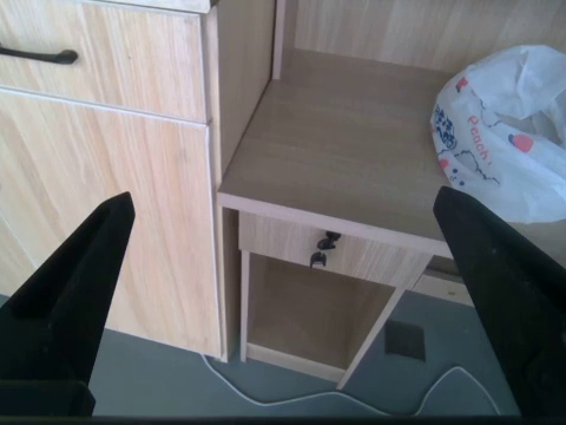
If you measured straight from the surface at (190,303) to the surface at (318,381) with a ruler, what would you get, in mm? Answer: 487 mm.
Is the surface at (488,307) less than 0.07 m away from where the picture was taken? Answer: Nope.
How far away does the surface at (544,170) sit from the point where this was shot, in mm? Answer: 532 mm.
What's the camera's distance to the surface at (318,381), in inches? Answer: 43.6 in.
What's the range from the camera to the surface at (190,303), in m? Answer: 0.846 m.
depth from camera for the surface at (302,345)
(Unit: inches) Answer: 40.7 in.
